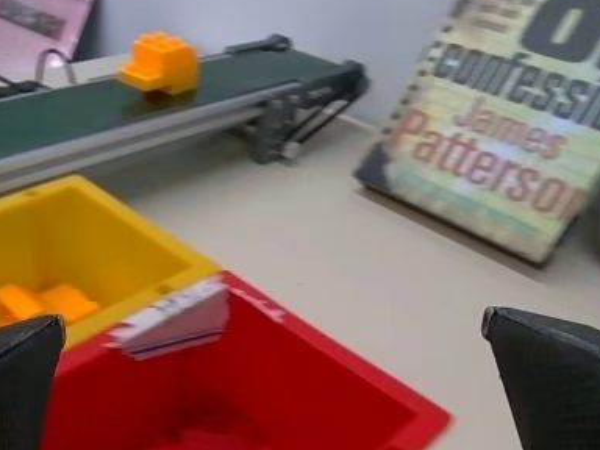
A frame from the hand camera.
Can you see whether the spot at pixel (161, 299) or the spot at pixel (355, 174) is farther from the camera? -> The spot at pixel (355, 174).
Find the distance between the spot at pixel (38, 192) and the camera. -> Approx. 31.9cm.
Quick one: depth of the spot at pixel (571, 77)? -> Approx. 50.1cm.
